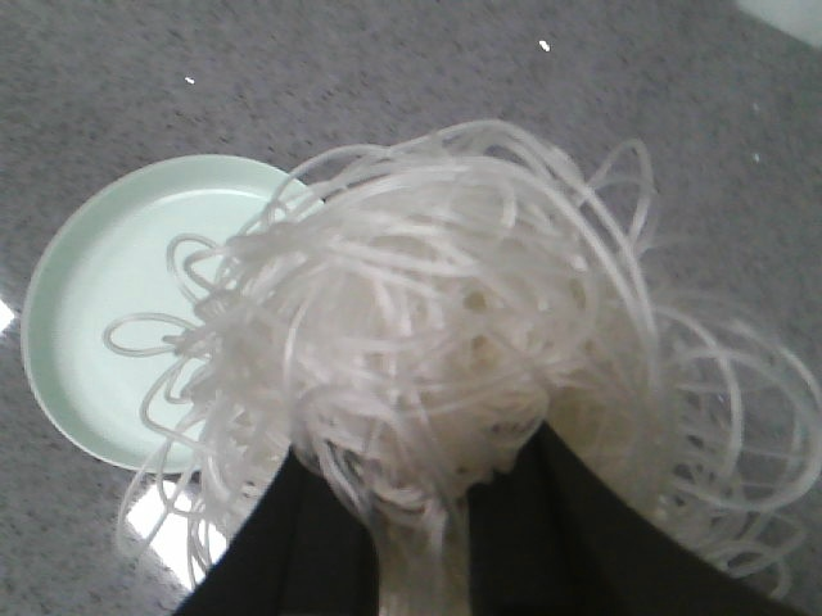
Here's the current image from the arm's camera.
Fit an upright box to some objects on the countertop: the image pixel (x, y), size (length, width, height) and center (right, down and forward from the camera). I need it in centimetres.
1. light green plate: [107, 263]; [18.3, 10.6, 1.8]; [-15.9, -1.4, 36.6] cm

